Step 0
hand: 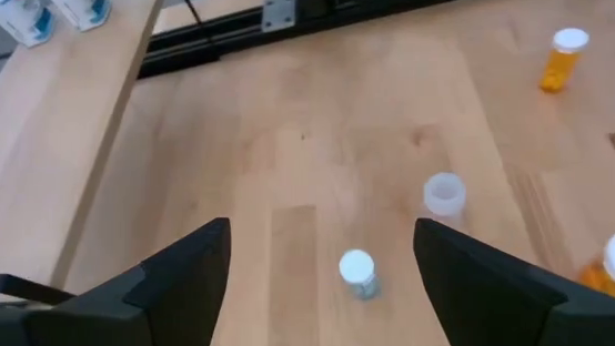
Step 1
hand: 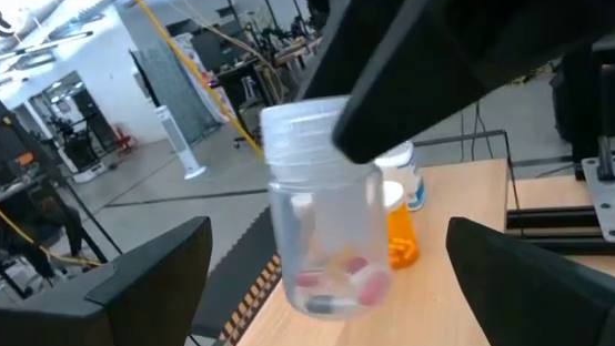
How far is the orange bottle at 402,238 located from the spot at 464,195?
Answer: Straight line: 10.9 cm.
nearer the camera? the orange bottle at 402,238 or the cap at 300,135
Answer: Should be the cap.
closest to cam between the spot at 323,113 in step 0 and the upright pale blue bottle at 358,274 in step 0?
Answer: Pretty sure it's the upright pale blue bottle at 358,274 in step 0.
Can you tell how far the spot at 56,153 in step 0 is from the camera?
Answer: Close to 29.8 cm.
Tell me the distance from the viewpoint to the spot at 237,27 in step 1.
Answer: 451.5 cm or so.
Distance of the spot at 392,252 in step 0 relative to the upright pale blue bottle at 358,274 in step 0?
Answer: approx 7.5 cm
